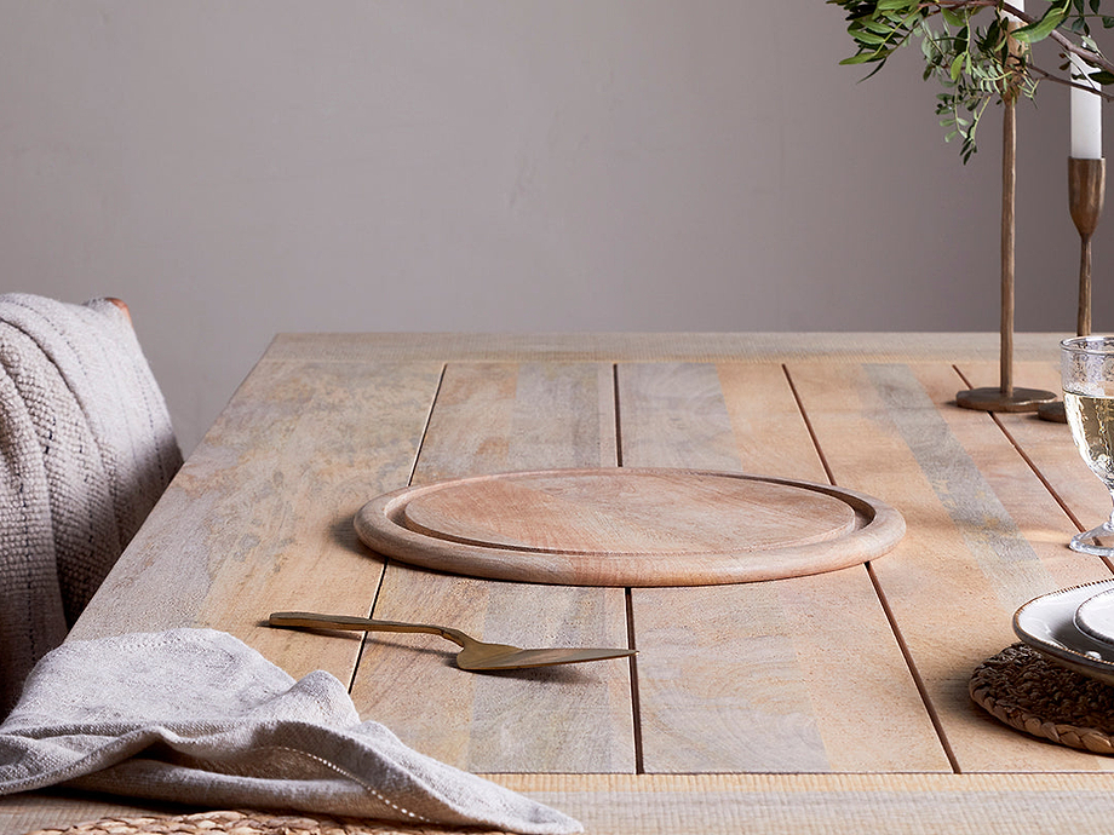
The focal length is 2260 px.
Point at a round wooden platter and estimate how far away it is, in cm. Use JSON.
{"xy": [631, 525], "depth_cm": 170.7}
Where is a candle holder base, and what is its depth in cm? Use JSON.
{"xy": [1004, 399], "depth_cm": 209.9}
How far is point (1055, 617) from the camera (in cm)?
147.0
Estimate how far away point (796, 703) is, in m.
1.440
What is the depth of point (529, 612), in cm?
156.8
